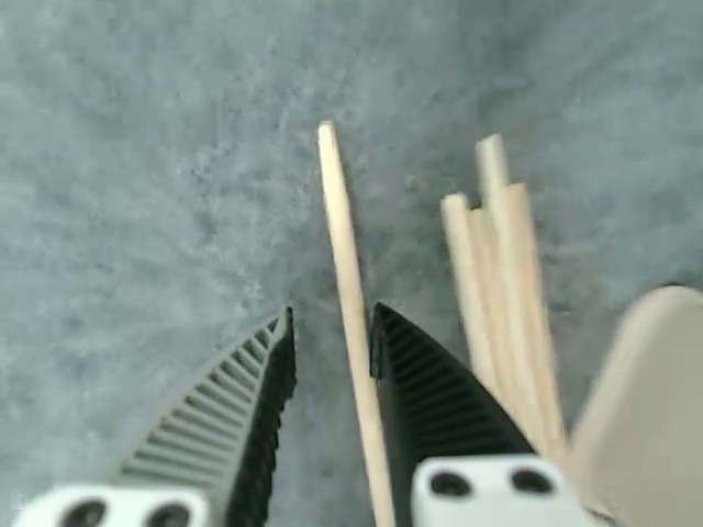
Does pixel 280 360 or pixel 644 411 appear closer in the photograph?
pixel 280 360

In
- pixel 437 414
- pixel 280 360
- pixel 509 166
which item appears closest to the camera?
pixel 437 414

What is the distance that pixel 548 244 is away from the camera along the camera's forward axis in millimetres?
137

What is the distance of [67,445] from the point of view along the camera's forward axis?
0.125 m

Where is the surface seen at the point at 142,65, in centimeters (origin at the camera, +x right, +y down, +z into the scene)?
(-4.9, -4.8, 11.8)

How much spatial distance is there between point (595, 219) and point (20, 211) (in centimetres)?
14.7

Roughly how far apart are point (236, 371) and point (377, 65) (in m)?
0.082

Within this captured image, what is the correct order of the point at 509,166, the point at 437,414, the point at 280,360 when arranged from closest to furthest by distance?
the point at 437,414
the point at 280,360
the point at 509,166

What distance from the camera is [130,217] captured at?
12.1 cm

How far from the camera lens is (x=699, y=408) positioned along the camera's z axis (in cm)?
14.6

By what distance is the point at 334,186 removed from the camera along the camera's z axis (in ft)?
0.417

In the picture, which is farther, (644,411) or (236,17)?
(644,411)

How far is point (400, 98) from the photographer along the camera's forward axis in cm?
12.7

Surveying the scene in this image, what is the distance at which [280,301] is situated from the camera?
0.129 m

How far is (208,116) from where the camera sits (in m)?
0.121

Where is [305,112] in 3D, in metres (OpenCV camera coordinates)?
(-0.011, -0.038, 0.124)

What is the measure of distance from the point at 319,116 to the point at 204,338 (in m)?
0.063

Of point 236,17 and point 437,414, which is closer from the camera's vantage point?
point 437,414

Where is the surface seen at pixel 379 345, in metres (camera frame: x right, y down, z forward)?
(0.007, 0.018, 0.116)

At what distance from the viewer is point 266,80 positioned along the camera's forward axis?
122mm

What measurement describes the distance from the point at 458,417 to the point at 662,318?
0.283 ft

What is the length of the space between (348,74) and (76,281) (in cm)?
8.4
